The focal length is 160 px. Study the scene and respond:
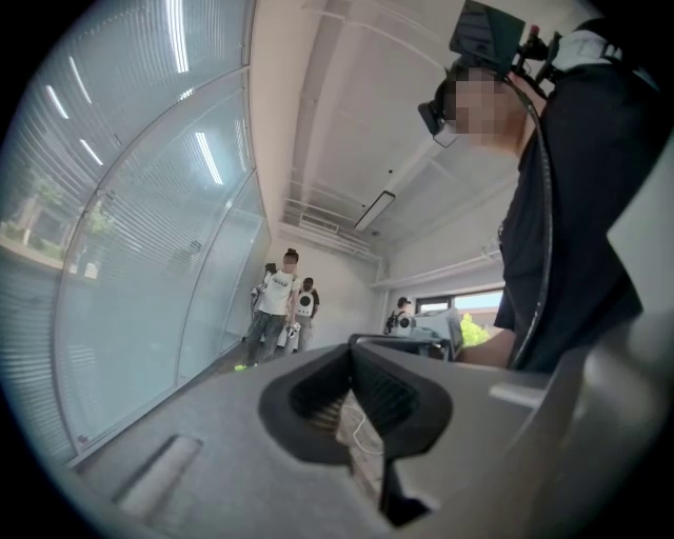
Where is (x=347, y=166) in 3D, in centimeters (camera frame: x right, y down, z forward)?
(11.6, -184.0, 265.9)

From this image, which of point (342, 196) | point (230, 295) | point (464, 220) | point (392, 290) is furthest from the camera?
point (392, 290)

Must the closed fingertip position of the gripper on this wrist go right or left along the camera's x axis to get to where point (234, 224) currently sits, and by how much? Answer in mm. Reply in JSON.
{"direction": "left", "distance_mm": 1188}

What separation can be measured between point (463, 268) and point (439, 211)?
1.316 meters

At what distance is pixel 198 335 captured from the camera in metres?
1.189

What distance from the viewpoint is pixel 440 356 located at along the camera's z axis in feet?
0.591

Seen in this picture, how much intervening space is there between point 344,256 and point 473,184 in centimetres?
321.4

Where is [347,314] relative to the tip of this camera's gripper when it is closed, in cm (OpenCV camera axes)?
(14.3, 109.8, 360.2)

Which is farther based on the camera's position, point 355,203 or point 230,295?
point 355,203

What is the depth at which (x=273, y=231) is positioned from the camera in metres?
3.298

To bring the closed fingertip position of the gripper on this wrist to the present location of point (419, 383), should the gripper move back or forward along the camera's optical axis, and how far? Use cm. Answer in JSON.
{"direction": "back", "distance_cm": 5.6}

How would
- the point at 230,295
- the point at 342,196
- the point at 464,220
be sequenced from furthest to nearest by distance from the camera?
the point at 342,196 → the point at 464,220 → the point at 230,295

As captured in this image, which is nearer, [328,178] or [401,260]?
[328,178]

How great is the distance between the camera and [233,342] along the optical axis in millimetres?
2228

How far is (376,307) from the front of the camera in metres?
4.009

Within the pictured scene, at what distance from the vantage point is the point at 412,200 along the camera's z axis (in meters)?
2.885

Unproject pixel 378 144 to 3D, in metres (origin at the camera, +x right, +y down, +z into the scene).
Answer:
(0.601, -1.936, 2.133)

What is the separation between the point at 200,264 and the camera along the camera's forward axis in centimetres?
110.7

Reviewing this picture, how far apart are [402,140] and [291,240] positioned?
3095mm

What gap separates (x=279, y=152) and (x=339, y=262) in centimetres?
276.6

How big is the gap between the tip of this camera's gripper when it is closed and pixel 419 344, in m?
0.118

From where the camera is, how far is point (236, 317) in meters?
2.254

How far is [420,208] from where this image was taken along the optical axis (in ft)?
9.876

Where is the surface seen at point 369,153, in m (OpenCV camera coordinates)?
(0.475, -1.897, 2.315)

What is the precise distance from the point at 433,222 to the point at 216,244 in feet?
12.808

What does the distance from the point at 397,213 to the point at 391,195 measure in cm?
116.0

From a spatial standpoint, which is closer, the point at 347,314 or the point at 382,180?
the point at 382,180
